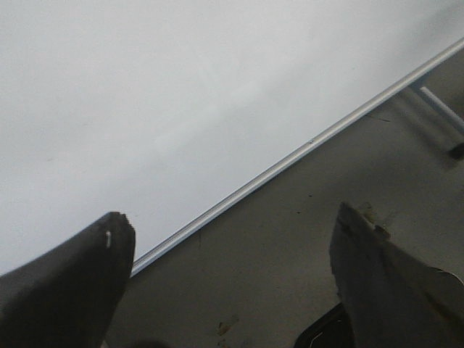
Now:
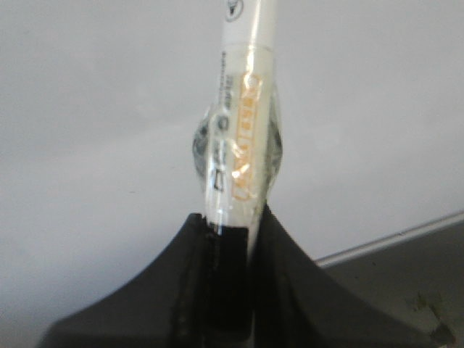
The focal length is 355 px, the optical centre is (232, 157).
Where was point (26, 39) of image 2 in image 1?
out of view
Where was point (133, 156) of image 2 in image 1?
[36, 120]
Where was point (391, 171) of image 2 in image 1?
[287, 87]
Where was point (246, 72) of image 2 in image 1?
out of view
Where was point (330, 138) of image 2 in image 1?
[226, 66]
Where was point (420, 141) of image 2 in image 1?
[304, 53]
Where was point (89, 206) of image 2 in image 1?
[4, 184]
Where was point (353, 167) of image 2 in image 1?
[254, 90]
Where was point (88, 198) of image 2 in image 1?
[0, 176]
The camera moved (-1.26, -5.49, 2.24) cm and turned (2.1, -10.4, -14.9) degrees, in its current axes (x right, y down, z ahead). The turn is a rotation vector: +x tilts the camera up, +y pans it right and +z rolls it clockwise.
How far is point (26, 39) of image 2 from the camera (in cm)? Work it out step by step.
Match in image 1: out of view, so can't triangulate
Estimated depth ≈ 26.0 cm
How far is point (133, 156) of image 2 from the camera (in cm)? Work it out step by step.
Match in image 1: (36, 120)
Lens distortion: small
With the camera's turn undone = (36, 120) rotated by (-2.1, 10.4, 14.9) degrees = (126, 98)
Shift in y = 98 − 156 = -58 px
Pixels from centre = 98 − 157 = -59 px
Depth = (focal length × move down − pixels from centre × move ahead) ÷ shift = (355 × (-5.49) − (-59) × 2.24) ÷ (-58) = (-1948.95 − (-132.16)) ÷ (-58) = -1816.79 ÷ (-58) = 31.3 cm
